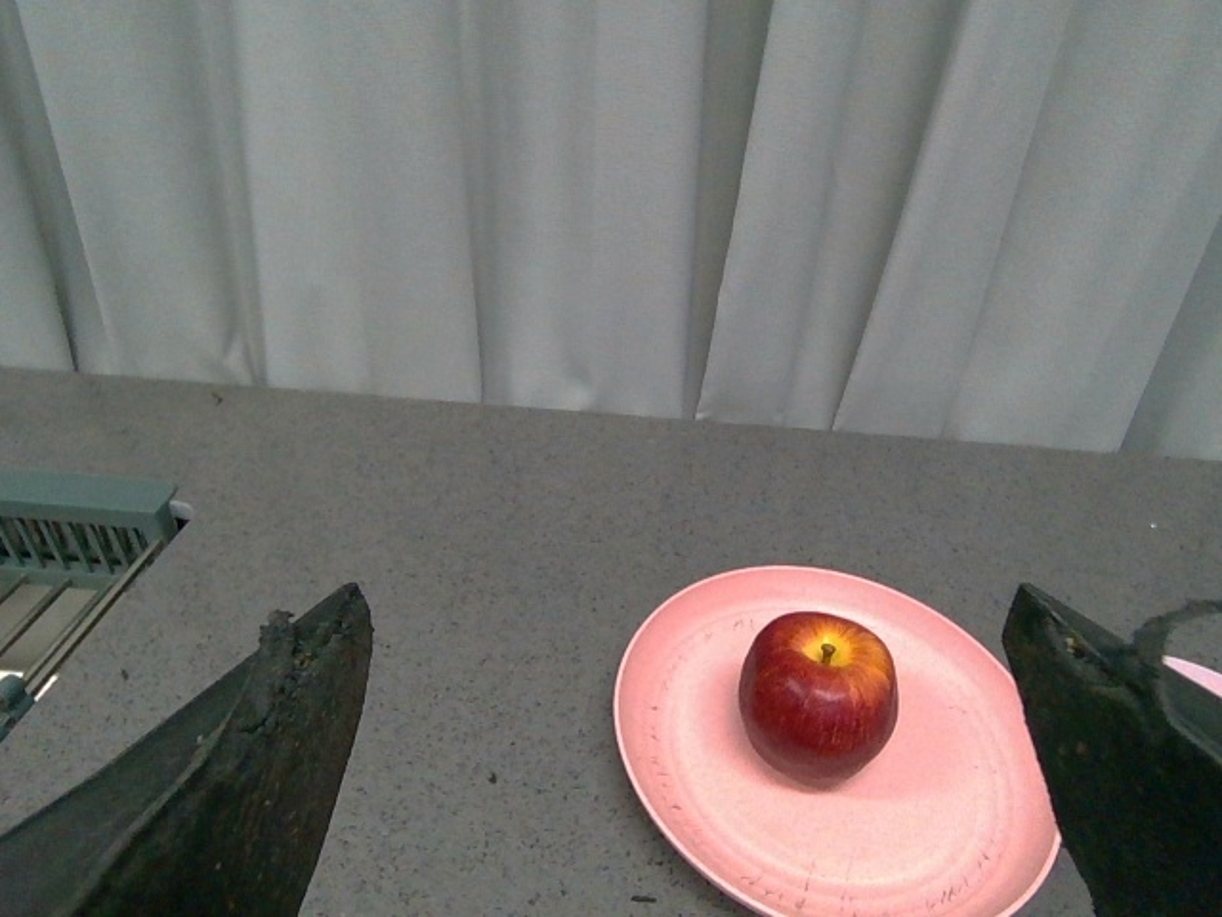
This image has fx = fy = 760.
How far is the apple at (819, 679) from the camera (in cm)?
36.7
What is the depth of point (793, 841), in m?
0.363
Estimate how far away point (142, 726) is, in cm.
41.0
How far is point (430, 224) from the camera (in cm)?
62.8
